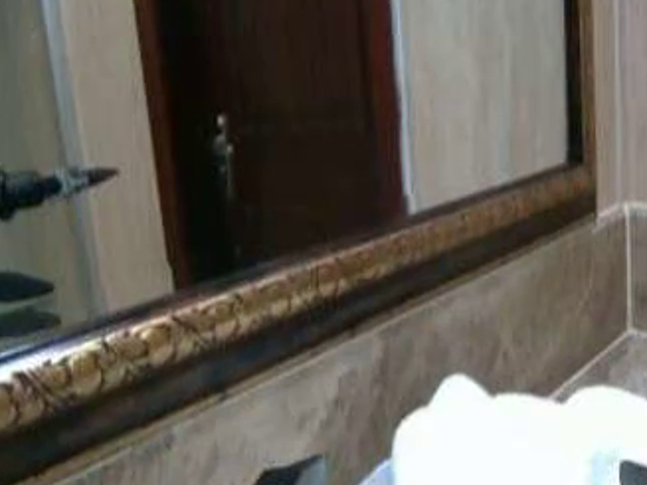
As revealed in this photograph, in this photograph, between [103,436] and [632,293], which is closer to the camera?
[103,436]

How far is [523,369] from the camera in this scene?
1.985ft

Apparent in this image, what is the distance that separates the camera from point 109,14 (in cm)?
165.3

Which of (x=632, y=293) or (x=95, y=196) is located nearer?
(x=632, y=293)

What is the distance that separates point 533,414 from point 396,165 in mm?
655

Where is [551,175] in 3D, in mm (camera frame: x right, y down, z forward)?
(226, -51, 618)

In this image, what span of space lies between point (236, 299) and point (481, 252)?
0.806 feet

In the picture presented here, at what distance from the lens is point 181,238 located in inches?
59.98

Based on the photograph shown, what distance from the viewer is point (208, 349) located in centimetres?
38.2

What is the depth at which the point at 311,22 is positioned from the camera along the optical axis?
1263 mm

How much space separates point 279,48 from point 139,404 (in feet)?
3.445

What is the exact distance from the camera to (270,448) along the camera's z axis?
0.423 metres

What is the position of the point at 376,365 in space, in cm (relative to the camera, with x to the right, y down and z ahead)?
(4.0, 6.9, 48.1)

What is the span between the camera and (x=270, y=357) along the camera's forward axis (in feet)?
1.377

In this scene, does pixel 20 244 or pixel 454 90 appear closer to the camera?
pixel 454 90

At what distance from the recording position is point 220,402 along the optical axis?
39.9cm

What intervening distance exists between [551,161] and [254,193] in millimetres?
814

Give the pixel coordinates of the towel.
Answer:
[543,466]
